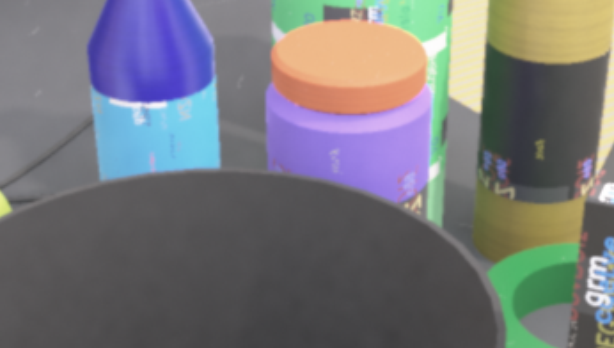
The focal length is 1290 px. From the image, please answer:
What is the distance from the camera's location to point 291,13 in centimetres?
60.1

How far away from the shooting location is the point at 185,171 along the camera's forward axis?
1.649ft

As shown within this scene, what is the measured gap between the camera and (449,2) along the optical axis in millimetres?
610

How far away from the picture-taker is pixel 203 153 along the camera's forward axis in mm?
617

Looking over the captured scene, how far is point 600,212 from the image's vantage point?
0.351 metres

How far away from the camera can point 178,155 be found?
0.607 meters

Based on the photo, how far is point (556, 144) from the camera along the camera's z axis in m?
0.609

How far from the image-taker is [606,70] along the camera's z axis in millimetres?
606
